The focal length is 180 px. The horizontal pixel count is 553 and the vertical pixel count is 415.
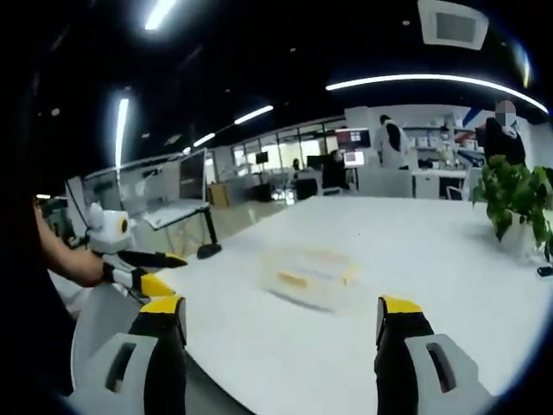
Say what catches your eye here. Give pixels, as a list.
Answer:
- plant (514, 199)

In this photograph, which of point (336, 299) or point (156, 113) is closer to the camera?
point (336, 299)

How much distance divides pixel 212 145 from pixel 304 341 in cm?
624.5

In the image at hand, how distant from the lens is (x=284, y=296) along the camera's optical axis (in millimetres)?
368

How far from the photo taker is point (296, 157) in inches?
211.53

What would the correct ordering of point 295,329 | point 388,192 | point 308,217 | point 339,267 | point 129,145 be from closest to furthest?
1. point 295,329
2. point 339,267
3. point 308,217
4. point 388,192
5. point 129,145

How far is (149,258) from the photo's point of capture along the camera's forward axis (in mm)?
268

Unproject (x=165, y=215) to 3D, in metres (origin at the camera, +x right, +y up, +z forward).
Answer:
(-0.521, -0.012, 0.720)

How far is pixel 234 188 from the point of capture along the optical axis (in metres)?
4.91

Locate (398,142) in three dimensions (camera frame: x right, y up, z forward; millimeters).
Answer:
(1683, 1003, 2058)

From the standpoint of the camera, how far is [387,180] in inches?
48.75

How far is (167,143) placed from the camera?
4288 mm

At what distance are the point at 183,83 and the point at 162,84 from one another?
1.234ft

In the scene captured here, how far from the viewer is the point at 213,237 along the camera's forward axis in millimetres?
970

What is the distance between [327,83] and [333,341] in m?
4.61

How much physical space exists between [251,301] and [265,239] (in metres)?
0.34

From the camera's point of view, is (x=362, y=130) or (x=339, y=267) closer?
(x=339, y=267)

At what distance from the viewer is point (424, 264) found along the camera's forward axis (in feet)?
1.14
